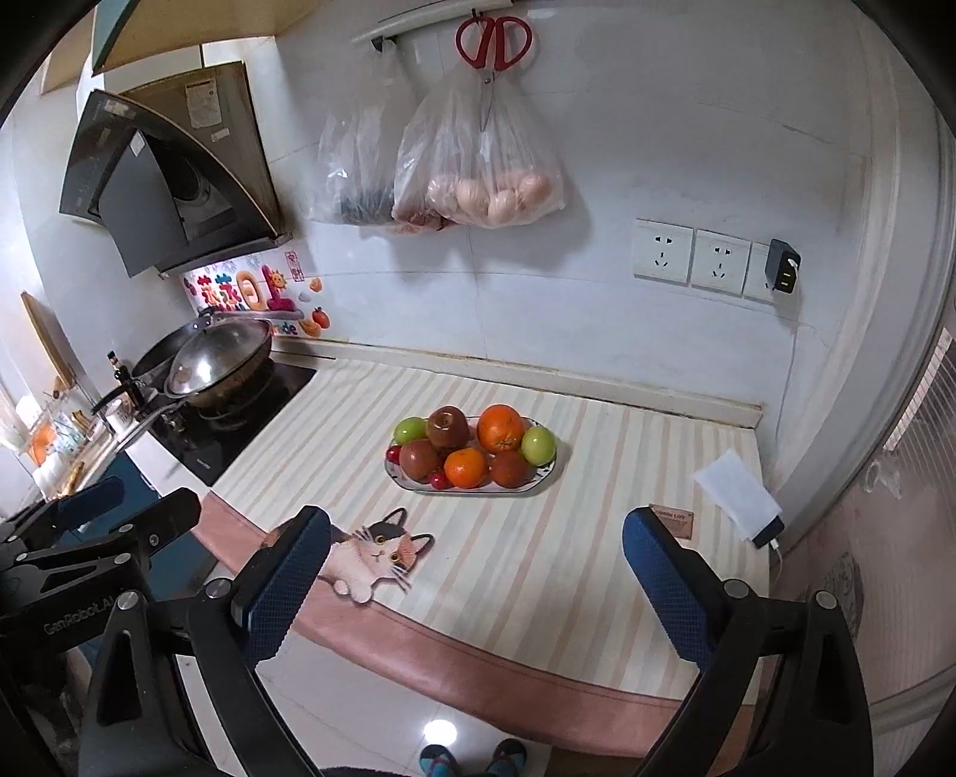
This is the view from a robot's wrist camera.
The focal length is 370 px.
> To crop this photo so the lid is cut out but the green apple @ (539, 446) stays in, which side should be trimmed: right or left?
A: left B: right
A
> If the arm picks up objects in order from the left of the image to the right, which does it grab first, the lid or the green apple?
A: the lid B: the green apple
A
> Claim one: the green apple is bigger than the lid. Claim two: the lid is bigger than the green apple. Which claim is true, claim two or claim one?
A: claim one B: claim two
B
